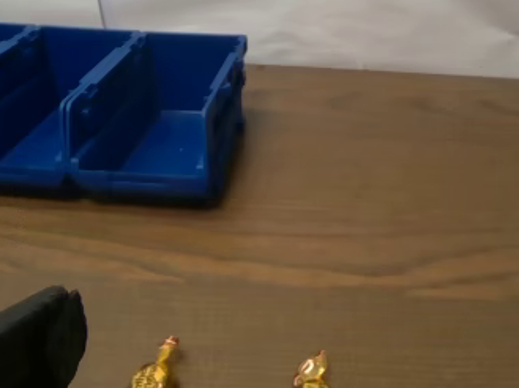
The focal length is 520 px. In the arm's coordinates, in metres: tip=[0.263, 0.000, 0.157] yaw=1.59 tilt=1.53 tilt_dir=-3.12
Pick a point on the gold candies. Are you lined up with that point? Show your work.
Gold candies: at (155, 379)
Spot straight below the gripper: below the image
Error right in the image ≈ -0.080 m
Error up in the image ≈ 0.083 m
Image right, in the arm's axes = (cos(yaw), sin(yaw)) = (cos(1.59), sin(1.59)) = (-0.019, 1.000)
Image up, in the arm's axes = (-sin(yaw), cos(yaw)) = (-1.000, -0.019)
Move = error right × image right + error up × image up = -0.080 × (-0.019, 1.000) + 0.083 × (-1.000, -0.019) = (-0.081, -0.082) m
Goal = tip + move = (0.263, 0.000) + (-0.081, -0.082) = (0.182, -0.082) m
Distance to move = √((-0.081)² + (-0.082)²) = 0.115 m
Lined up (within 0.02 m)? 0.115 ≥ 0.02, so no
